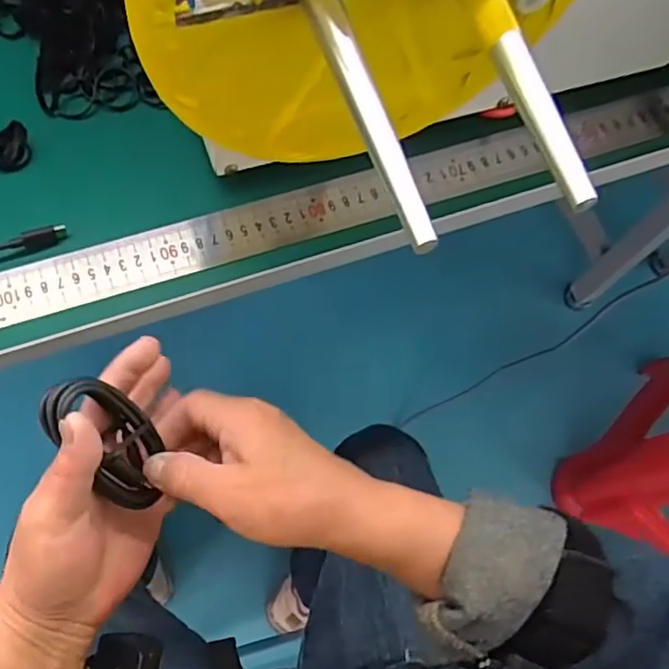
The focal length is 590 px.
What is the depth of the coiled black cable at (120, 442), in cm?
28.1
